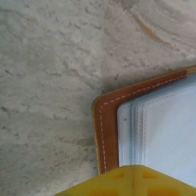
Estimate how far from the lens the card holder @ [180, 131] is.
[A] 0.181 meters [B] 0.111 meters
B
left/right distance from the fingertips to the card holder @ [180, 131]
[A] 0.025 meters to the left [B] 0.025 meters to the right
B
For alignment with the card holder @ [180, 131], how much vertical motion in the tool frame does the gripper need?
0.008 meters up.
